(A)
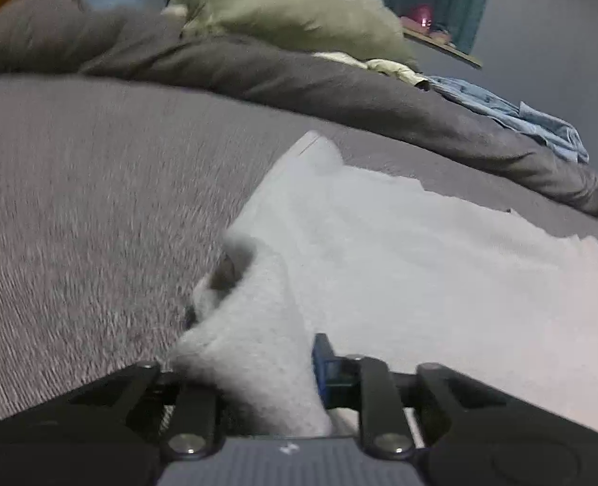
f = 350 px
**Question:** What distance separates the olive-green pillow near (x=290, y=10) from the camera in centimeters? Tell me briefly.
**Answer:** Around 75.1 cm.

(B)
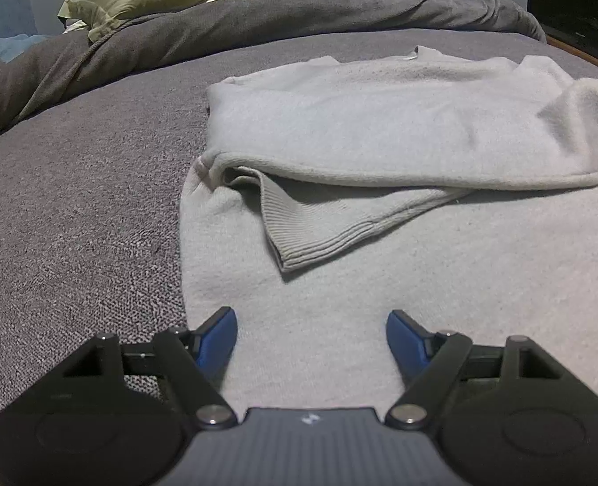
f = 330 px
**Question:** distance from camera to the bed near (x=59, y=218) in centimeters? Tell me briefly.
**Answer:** 26.6 cm, roughly.

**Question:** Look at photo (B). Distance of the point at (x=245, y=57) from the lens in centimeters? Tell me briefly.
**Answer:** It's about 58.5 cm away.

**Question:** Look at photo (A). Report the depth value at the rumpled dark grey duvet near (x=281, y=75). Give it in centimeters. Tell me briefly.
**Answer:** Somewhere near 67.8 cm.

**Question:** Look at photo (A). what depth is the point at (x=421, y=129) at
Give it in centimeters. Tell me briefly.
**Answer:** 70.9 cm.

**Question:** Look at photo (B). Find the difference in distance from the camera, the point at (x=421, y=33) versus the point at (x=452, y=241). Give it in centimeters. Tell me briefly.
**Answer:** About 48.3 cm.

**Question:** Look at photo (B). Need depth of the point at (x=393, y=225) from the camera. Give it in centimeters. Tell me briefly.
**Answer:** Its depth is about 19.6 cm.

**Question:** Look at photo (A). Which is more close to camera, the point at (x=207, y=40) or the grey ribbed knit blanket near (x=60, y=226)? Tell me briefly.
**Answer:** It looks like the grey ribbed knit blanket near (x=60, y=226) is nearer.

